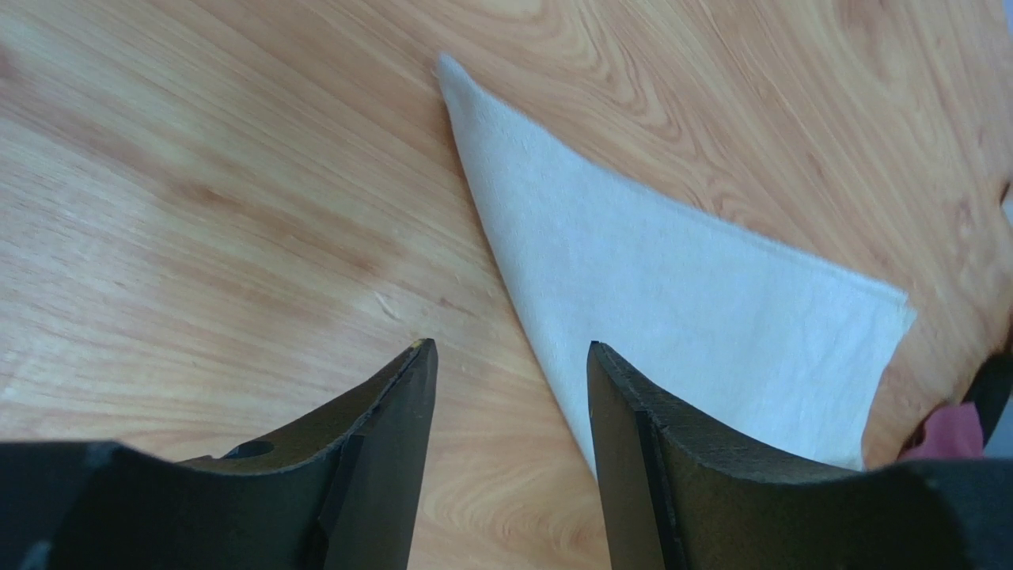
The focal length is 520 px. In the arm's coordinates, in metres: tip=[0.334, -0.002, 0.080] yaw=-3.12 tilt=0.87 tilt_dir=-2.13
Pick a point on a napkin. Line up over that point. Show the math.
Napkin: pixel (678, 286)
Where the gripper would land: (416, 308)
Offset right in the picture: about 0.160 m
Offset up in the picture: about -0.005 m (measured in the arm's xy plane; from this camera angle, the point appears above the landing spot)
Picture right, in the arm's axes = (cos(yaw), sin(yaw)) = (cos(-3.12), sin(-3.12)) = (-1.000, -0.022)
Picture up, in the arm's axes = (-sin(yaw), cos(yaw)) = (0.022, -1.000)
Move = offset right * picture right + offset up * picture up = 0.160 * (-1.000, -0.022) + (-0.005) * (0.022, -1.000) = (-0.160, 0.001) m
Goal = tip + move = (0.334, -0.002) + (-0.160, 0.001) = (0.174, -0.001) m
Length of the move = sqrt((-0.160)^2 + 0.001^2) = 0.160 m
Lined up before moving (within 0.02 m)? 0.160 >= 0.02, so no
